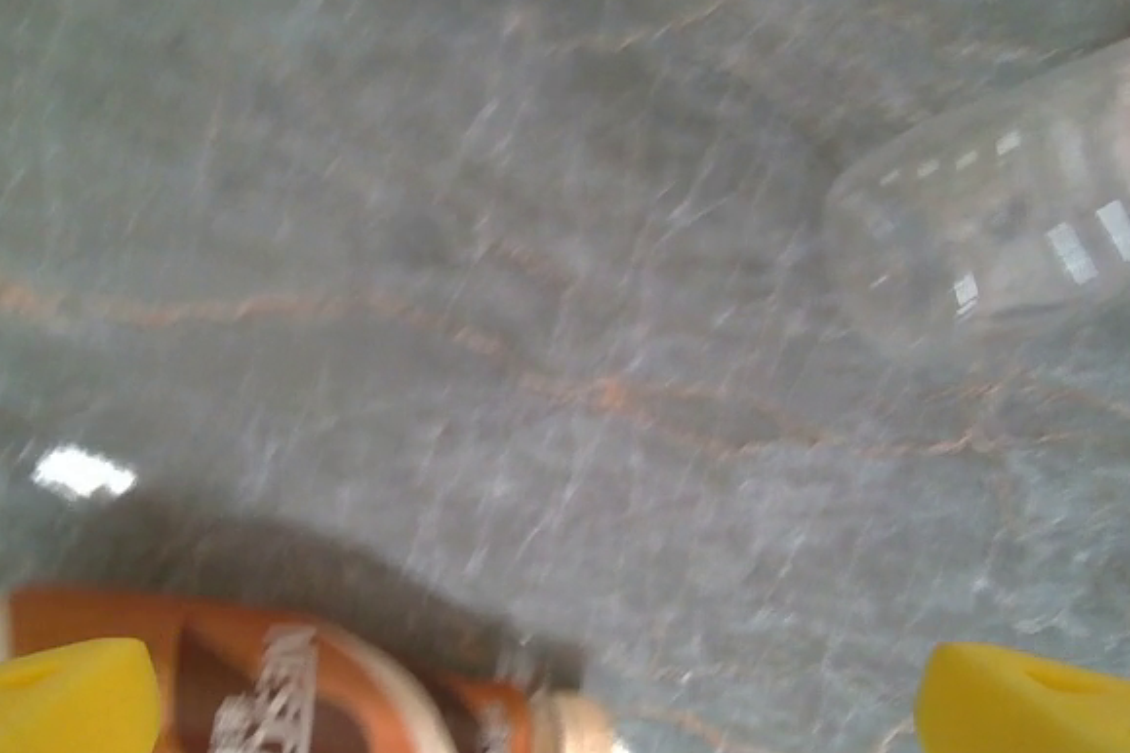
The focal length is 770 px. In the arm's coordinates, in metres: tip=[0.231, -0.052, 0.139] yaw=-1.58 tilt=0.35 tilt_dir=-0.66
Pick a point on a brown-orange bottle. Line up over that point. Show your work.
Brown-orange bottle: pixel (322, 732)
Going straight down, the gripper lands at: (441, 437)
Gap right in the image ≈ -0.033 m
Gap up in the image ≈ -0.059 m
Image right, in the arm's axes = (cos(yaw), sin(yaw)) = (cos(-1.58), sin(-1.58)) = (-0.009, -1.000)
Image up, in the arm's axes = (-sin(yaw), cos(yaw)) = (1.000, -0.009)
Move = gap right × image right + gap up × image up = -0.033 × (-0.009, -1.000) + (-0.059) × (1.000, -0.009) = (-0.059, 0.034) m
Goal = tip + move = (0.231, -0.052) + (-0.059, 0.034) = (0.172, -0.018) m
Length of the move = √((-0.059)² + 0.034²) = 0.068 m
Already lined up (within 0.02 m)? 0.068 ≥ 0.02, so no
